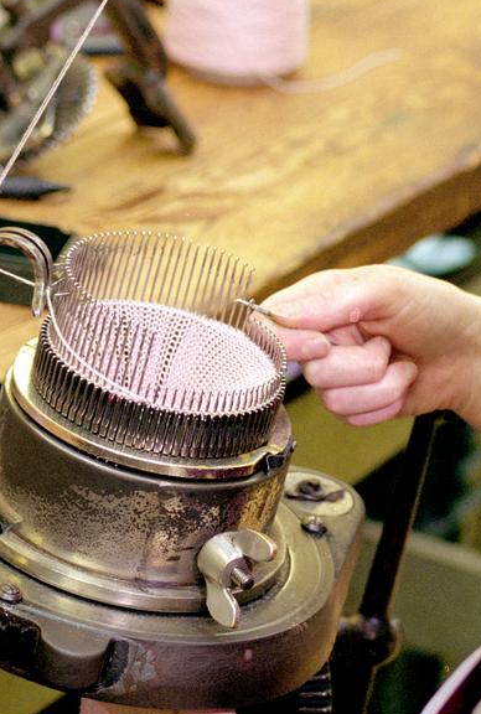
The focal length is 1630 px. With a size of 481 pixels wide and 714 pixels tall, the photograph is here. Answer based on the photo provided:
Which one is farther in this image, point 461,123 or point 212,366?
point 461,123

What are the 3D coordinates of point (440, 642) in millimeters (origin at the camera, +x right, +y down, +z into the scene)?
(203, 290, 1644)

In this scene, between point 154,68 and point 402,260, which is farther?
point 402,260

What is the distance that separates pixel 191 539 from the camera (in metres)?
0.78

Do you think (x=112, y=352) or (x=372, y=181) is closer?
(x=112, y=352)

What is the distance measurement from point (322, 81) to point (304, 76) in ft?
0.07

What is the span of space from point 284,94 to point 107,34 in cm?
20

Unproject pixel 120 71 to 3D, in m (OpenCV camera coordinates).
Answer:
(-0.11, -0.26, 1.49)

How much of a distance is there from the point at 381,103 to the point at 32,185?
1.48 feet

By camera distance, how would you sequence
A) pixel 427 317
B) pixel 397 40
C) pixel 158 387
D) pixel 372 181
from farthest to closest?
1. pixel 397 40
2. pixel 372 181
3. pixel 427 317
4. pixel 158 387

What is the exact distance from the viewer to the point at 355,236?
4.52 feet

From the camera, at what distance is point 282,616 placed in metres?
0.80

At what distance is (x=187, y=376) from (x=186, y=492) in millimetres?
60

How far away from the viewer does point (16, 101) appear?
141 cm

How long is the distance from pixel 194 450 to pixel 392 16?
1.23 m

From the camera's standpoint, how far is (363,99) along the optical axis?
5.51ft

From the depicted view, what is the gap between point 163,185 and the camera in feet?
4.71

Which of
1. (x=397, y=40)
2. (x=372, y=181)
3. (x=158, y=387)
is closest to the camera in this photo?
(x=158, y=387)

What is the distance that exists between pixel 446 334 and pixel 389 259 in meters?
0.44

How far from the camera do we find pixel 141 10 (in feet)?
5.11

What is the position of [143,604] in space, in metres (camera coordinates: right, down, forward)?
(-0.05, 0.12, 0.77)

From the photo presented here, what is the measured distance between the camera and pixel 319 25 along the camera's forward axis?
186 cm

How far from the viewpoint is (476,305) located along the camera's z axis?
3.47 ft
